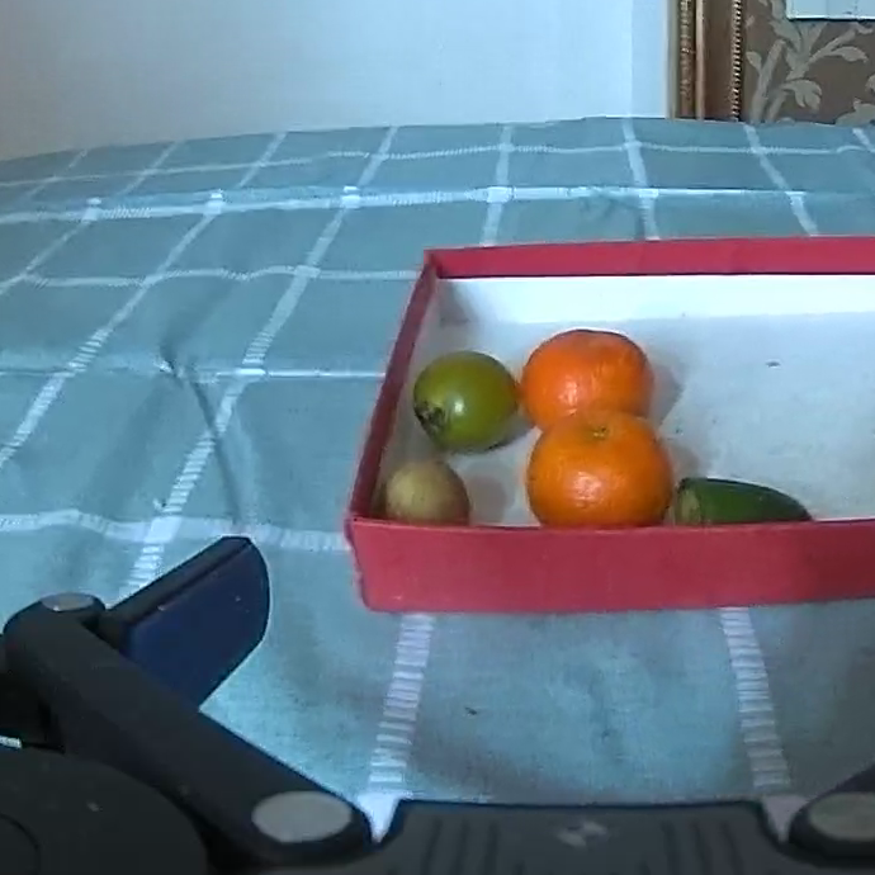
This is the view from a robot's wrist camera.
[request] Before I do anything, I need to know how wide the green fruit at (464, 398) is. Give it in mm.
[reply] Maybe 37 mm.
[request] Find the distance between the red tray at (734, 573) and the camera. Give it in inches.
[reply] Somewhere near 9.6 in.
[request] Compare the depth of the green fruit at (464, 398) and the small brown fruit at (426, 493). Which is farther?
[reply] The green fruit is farther.
